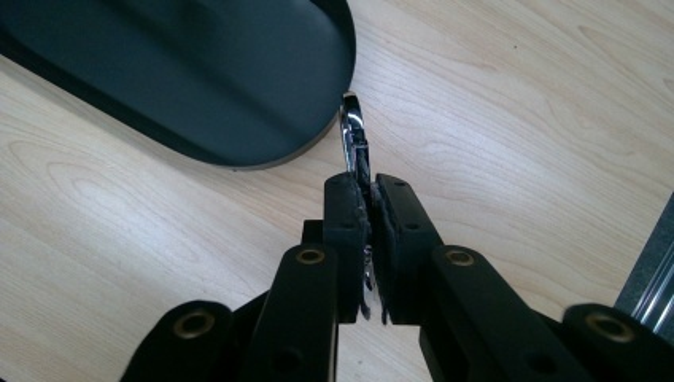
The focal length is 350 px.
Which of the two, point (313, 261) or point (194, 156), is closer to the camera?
point (313, 261)

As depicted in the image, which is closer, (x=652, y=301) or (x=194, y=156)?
(x=194, y=156)

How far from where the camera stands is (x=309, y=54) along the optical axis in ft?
0.811

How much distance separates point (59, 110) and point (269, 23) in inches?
6.31

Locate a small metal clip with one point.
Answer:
[355,134]

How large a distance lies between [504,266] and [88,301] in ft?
0.963

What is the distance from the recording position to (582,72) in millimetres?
256

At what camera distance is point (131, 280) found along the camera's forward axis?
0.782 ft

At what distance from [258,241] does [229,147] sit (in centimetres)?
6.9

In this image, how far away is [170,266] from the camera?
0.240 meters

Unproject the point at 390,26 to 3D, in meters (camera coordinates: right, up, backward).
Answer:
(0.039, 0.120, -0.252)

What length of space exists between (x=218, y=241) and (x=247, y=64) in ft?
0.415

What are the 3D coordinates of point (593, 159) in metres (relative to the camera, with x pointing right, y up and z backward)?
(0.191, 0.023, -0.254)

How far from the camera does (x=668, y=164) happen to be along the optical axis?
25.7 centimetres

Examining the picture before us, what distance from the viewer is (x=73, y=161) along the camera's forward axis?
0.789 feet

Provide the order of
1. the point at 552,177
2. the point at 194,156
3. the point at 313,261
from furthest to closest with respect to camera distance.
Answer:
1. the point at 552,177
2. the point at 194,156
3. the point at 313,261

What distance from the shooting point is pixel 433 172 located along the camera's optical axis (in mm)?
249

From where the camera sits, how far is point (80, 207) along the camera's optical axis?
0.785 feet
